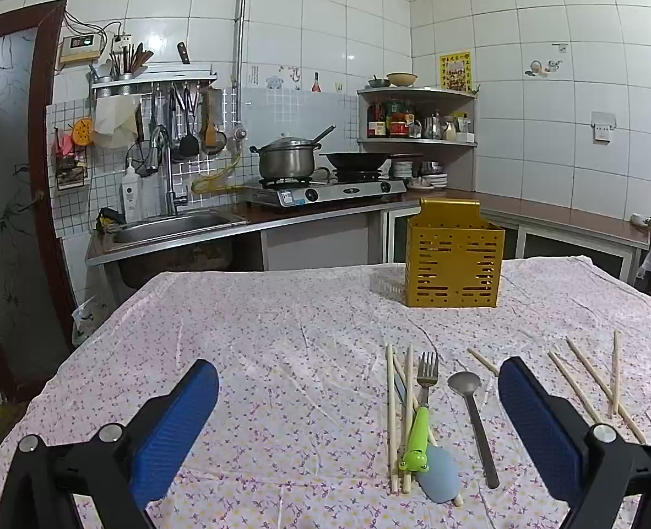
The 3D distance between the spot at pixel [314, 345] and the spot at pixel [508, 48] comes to 213.8 cm.
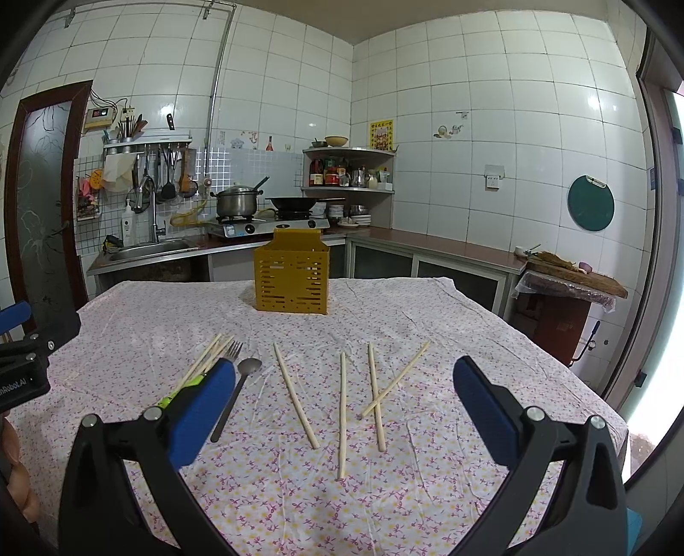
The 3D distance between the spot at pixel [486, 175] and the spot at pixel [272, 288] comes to 166.3 cm.
